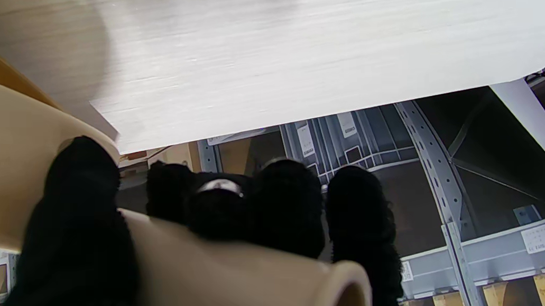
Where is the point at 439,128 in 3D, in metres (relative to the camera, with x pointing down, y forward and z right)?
(-0.039, 0.475, 0.263)

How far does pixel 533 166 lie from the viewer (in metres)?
0.46

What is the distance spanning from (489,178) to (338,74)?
338 millimetres

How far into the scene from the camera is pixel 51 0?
0.13 metres

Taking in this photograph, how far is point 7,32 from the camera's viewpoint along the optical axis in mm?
142

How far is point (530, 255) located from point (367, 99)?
0.33 meters

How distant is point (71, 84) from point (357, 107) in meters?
0.29

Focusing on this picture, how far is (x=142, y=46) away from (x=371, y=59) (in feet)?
0.61

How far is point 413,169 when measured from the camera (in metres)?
0.45

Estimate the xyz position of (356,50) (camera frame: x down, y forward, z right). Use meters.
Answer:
(-0.083, 0.240, 0.068)

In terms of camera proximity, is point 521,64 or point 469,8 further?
point 521,64

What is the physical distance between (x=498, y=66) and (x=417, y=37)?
15.9cm

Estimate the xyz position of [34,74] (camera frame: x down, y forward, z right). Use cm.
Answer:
(-5.1, 17.4, -15.3)

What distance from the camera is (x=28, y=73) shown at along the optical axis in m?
0.17

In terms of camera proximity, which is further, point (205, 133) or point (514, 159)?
point (514, 159)

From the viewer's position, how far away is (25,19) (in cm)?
13.8

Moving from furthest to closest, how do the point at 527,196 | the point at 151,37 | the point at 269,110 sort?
the point at 527,196 > the point at 269,110 > the point at 151,37

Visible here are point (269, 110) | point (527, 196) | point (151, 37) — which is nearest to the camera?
point (151, 37)

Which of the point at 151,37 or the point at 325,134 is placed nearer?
the point at 151,37

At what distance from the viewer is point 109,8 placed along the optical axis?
146 mm

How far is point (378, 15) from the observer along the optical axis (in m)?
0.20

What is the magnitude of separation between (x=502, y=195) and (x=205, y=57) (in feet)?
1.54

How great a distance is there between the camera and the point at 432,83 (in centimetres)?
33.7
